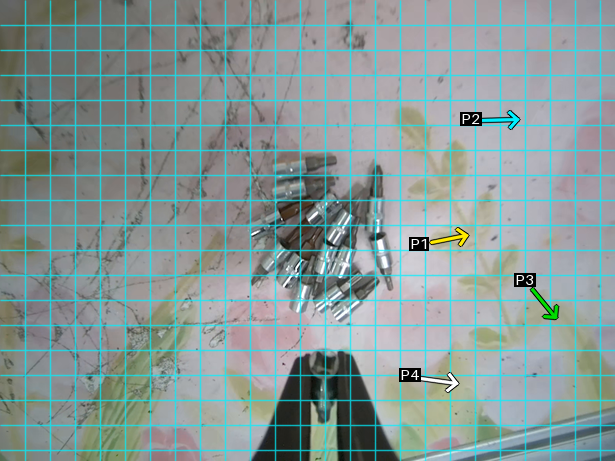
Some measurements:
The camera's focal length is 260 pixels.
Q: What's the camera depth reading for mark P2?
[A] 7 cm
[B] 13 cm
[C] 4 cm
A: [B] 13 cm
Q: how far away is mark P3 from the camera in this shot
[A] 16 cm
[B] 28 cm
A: [A] 16 cm
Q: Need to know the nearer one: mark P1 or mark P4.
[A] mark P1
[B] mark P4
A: [A] mark P1
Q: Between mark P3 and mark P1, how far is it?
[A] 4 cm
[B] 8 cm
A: [B] 8 cm
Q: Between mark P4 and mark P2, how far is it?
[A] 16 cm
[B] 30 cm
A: [A] 16 cm
